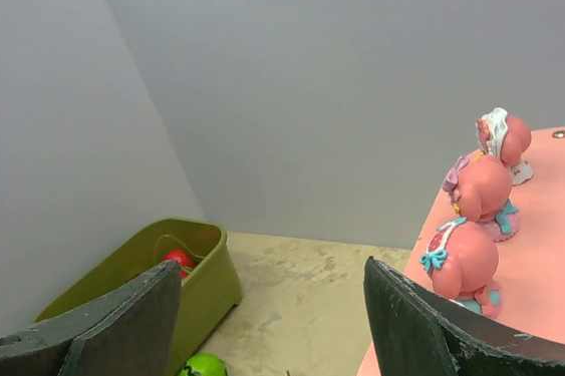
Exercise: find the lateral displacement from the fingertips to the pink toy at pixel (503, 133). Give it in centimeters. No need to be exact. The sideways correction needed to align the end effector with the pink toy at pixel (503, 133) is 18 centimeters to the right.
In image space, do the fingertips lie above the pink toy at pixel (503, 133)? No.
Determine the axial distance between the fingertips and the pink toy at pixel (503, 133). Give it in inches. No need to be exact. Depth-wise, along the approach, the pink toy at pixel (503, 133) lies in front of the fingers by 7 inches.
